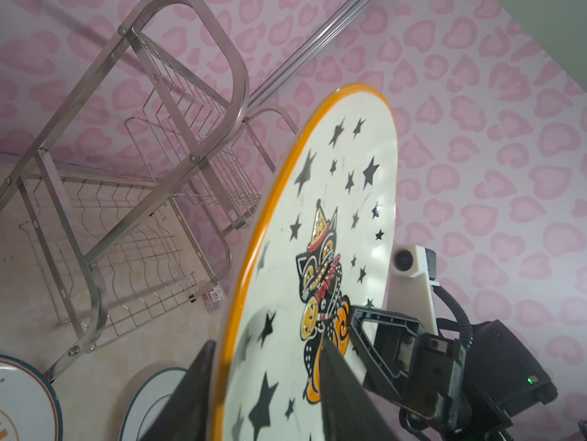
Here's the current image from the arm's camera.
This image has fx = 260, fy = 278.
the star-and-cat plate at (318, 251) left/right from fingers: Right 0.027 m.
the star-and-cat plate depth along approach from fingertips: 0.049 m.
gripper-frame up/down to the star-and-cat plate: Up 0.008 m.
